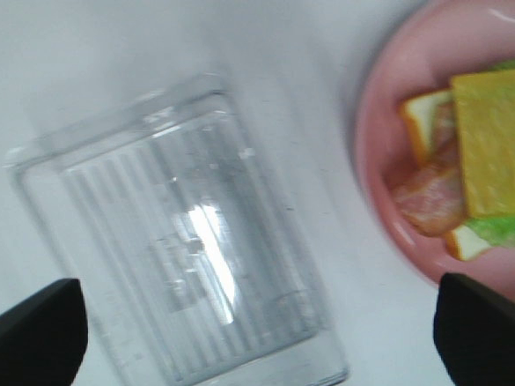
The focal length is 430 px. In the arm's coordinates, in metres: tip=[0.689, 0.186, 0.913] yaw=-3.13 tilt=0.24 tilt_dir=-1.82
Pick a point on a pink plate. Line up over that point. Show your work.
Pink plate: pixel (452, 37)
Going straight down, the gripper lands at: (239, 202)
Offset right in the picture ≈ 0.138 m
Offset up in the picture ≈ 0.111 m
Picture right, in the arm's axes = (cos(yaw), sin(yaw)) = (cos(-3.13), sin(-3.13)) = (-1.000, -0.012)
Picture up, in the arm's axes = (-sin(yaw), cos(yaw)) = (0.012, -1.000)
Move = offset right · picture right + offset up · picture up = 0.138 · (-1.000, -0.012) + 0.111 · (0.012, -1.000) = (-0.137, -0.113) m
New position = tip + move = (0.689, 0.186) + (-0.137, -0.113) = (0.552, 0.073) m
Distance to move = √((-0.137)² + (-0.113)²) = 0.178 m
Already lined up (within 0.02 m)? 0.178 ≥ 0.02, so no
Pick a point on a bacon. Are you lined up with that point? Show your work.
Bacon: pixel (430, 198)
Going straight down, the gripper lands at: (239, 202)
Offset right in the picture ≈ 0.118 m
Offset up in the picture ≈ 0.009 m
Picture right, in the arm's axes = (cos(yaw), sin(yaw)) = (cos(-3.13), sin(-3.13)) = (-1.000, -0.012)
Picture up, in the arm's axes = (-sin(yaw), cos(yaw)) = (0.012, -1.000)
Move = offset right · picture right + offset up · picture up = 0.118 · (-1.000, -0.012) + 0.009 · (0.012, -1.000) = (-0.118, -0.010) m
New position = tip + move = (0.689, 0.186) + (-0.118, -0.010) = (0.571, 0.176) m
Distance to move = √((-0.118)² + (-0.010)²) = 0.118 m
Lined up (within 0.02 m)? 0.118 ≥ 0.02, so no
